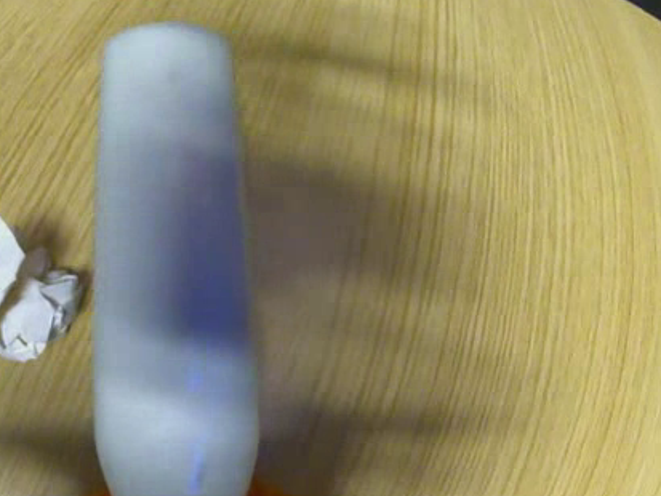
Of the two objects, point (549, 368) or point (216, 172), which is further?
point (549, 368)

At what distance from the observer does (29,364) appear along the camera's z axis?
0.141 metres

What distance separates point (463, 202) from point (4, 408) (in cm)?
17.8

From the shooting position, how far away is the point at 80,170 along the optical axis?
0.163m

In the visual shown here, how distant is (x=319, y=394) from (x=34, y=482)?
9.7 centimetres

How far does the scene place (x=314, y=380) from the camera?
16.0 centimetres

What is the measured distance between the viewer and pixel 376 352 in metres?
0.168

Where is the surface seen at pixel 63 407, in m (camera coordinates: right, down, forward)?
(-0.080, 0.057, 0.141)

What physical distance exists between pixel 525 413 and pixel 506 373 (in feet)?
0.064

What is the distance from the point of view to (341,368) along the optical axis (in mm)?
164

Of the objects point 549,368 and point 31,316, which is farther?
point 549,368

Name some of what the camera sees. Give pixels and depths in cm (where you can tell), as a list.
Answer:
- white wad [5,296]
- broom [172,288]: 9.7 cm
- desktop [492,288]: 18.4 cm

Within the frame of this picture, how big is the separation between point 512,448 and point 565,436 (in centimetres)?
2.7

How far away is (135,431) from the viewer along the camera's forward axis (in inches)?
3.51

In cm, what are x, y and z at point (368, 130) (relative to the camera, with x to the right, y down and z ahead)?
(1.6, -4.8, 19.1)

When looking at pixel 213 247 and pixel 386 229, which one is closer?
pixel 213 247

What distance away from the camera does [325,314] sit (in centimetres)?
16.7

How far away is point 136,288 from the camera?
97 mm
